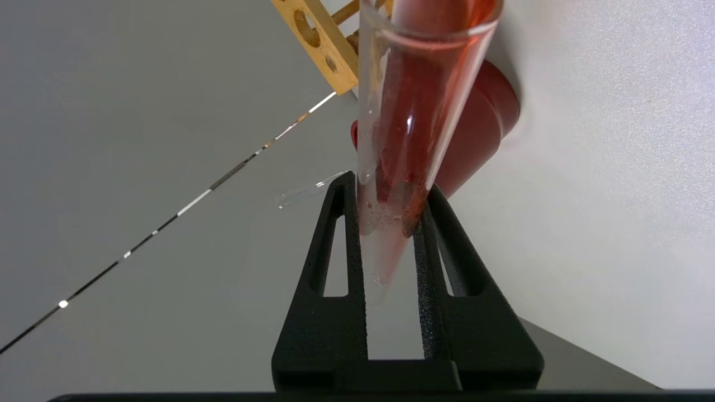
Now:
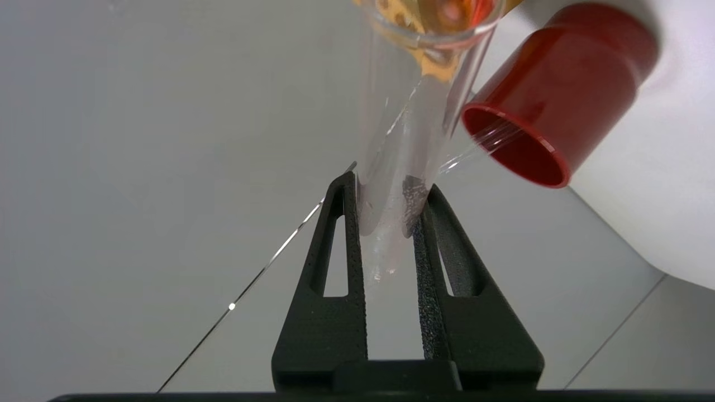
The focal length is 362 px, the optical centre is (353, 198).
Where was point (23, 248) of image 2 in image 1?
out of view
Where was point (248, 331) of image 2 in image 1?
[81, 336]
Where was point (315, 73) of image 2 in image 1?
[217, 60]
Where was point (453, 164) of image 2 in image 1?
hidden
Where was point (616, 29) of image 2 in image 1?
[492, 84]
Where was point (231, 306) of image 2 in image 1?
[62, 303]
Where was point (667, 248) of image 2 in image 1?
[507, 284]
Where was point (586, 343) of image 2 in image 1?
hidden
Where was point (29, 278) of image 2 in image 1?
out of view
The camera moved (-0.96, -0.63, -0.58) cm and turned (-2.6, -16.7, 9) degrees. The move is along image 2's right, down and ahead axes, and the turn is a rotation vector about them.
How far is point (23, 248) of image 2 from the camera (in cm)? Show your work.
Match in image 1: out of view, so can't triangulate
Depth ≈ 40.3 cm
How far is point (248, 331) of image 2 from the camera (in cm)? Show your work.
Match in image 1: (81, 336)
Lens distortion: small
Corrected for the turn = (81, 336) rotated by (2.6, 16.7, -9) degrees = (241, 326)
Disparity in x = 241 - 248 = -7 px, too small to triangulate
Depth ≈ 44.2 cm
